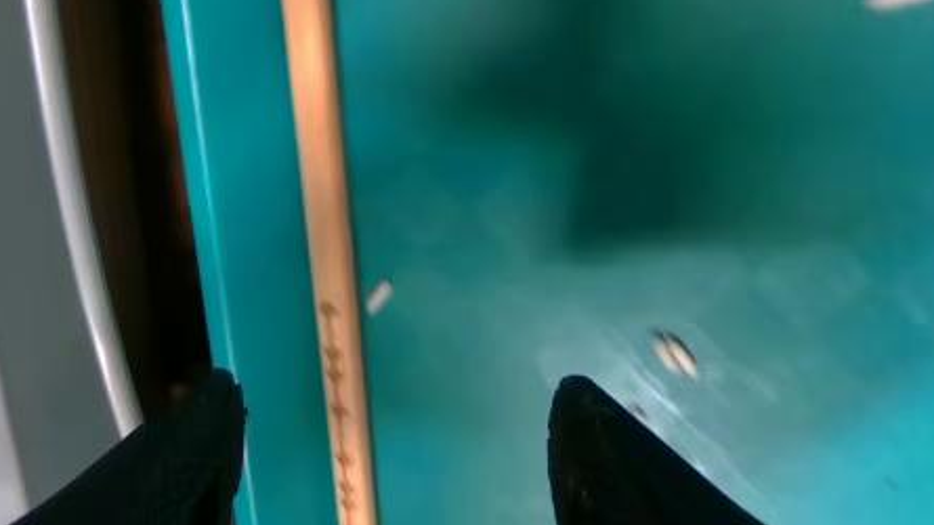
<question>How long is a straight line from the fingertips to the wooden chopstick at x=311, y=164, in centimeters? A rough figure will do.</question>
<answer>about 5 centimeters</answer>
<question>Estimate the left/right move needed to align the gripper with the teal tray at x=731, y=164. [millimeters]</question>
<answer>52 millimeters right</answer>
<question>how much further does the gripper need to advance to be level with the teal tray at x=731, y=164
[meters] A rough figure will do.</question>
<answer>about 0.02 meters</answer>
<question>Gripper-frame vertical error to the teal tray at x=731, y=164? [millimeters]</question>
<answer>26 millimeters up</answer>
